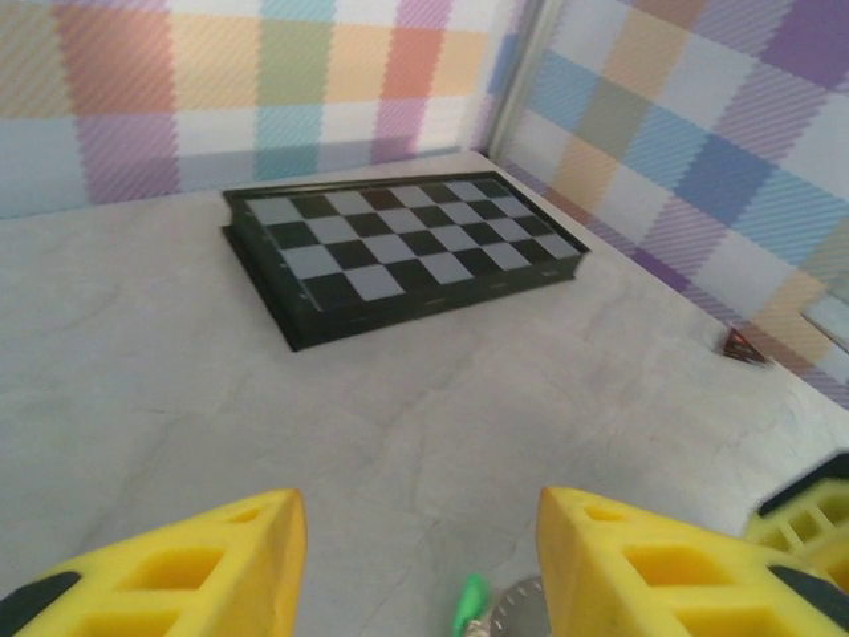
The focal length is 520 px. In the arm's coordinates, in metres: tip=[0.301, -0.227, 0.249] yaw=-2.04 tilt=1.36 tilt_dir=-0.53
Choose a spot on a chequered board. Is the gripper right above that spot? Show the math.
Chequered board: at (398, 252)
Where the gripper would land: below the image
Offset right in the image ≈ 0.029 m
Offset up in the image ≈ 0.374 m
Image right, in the arm's axes = (cos(yaw), sin(yaw)) = (cos(-2.04), sin(-2.04)) = (-0.452, -0.892)
Image up, in the arm's axes = (-sin(yaw), cos(yaw)) = (0.892, -0.452)
Move = offset right × image right + offset up × image up = 0.029 × (-0.452, -0.892) + 0.374 × (0.892, -0.452) = (0.321, -0.195) m
Goal = tip + move = (0.301, -0.227) + (0.321, -0.195) = (0.622, -0.422) m
Distance to move = √(0.321² + (-0.195)²) = 0.376 m
Lined up (within 0.02 m)? 0.376 ≥ 0.02, so no
